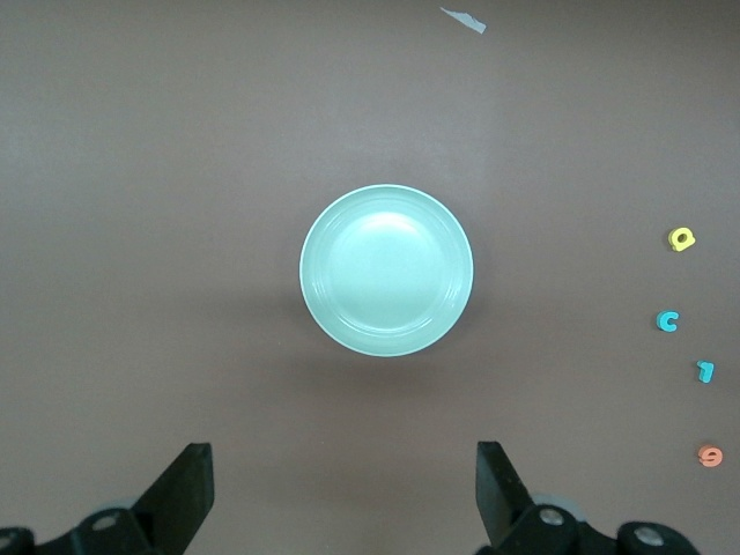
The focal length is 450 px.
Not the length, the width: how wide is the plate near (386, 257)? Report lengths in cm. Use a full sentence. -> Measured across, the plate near (386, 257) comes to 19.8cm.
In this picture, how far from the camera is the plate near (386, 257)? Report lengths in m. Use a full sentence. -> The depth of the plate near (386, 257) is 0.529m.
